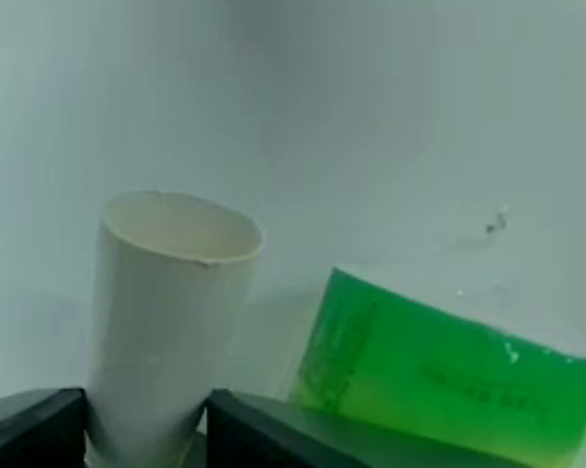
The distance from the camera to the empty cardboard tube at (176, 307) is 73 mm.
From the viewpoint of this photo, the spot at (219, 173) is 166 mm away.
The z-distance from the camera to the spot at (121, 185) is 169 mm.
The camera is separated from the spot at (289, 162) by 164 mm.
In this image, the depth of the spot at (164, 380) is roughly 82 mm.
